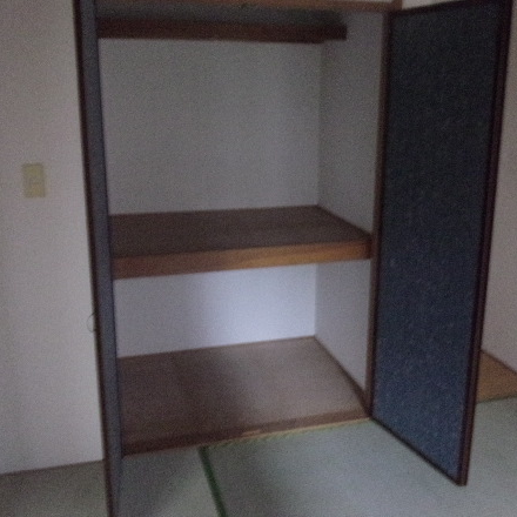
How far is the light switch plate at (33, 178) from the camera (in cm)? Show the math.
Opposite edges: (34, 162), (34, 198)
Real size ~ 12.8 cm
Apparent size = 198 - 162 = 36 px
Focal length ~ 610 px
Depth = focal length * real size / apparent size = 610 * 12.8 / 36 = 216.9 cm
